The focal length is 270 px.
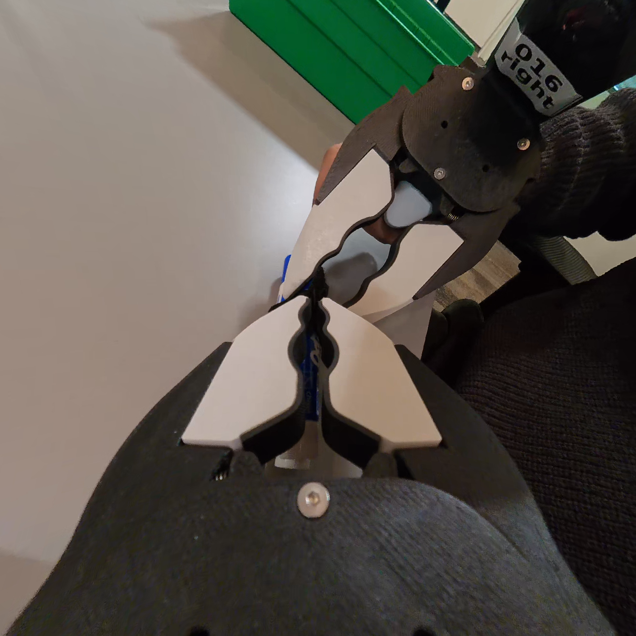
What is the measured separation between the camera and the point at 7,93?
0.172m

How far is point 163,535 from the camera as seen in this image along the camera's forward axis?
0.045 meters

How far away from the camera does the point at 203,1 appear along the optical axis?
0.317m

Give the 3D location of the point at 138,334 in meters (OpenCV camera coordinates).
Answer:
(-0.101, 0.009, 0.150)

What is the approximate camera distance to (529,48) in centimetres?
10.2

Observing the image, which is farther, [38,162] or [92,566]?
[38,162]

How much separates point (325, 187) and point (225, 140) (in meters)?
0.160

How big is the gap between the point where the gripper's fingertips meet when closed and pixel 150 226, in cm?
12.7

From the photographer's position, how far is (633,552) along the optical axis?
0.487 ft

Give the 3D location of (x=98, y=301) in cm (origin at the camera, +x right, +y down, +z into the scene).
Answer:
(-12.2, -0.9, 14.8)

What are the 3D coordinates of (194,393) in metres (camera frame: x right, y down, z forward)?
(-0.035, 0.021, 0.076)

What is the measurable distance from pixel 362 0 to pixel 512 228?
27.7 centimetres

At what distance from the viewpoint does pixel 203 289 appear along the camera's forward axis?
17.7 centimetres

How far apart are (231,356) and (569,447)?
0.237 m

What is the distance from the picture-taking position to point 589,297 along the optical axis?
24.9cm

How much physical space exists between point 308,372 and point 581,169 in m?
0.288

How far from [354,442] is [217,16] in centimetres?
48.1

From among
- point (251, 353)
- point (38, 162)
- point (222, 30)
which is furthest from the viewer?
point (222, 30)

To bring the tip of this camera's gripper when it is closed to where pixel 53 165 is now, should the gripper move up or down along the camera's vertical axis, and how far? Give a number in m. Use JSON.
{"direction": "up", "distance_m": 0.087}

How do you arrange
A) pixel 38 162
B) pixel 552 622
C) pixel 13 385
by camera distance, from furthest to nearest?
1. pixel 38 162
2. pixel 13 385
3. pixel 552 622

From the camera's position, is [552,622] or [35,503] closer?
[552,622]

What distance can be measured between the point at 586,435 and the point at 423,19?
1.841ft

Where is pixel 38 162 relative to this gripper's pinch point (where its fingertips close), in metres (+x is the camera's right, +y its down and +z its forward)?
(-0.170, -0.086, 0.019)

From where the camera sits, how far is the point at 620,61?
7.9 centimetres

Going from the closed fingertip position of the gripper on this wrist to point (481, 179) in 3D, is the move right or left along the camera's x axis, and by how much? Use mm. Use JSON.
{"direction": "right", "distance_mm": 85}

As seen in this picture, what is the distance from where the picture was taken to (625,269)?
0.824ft

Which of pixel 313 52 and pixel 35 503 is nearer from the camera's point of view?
pixel 35 503
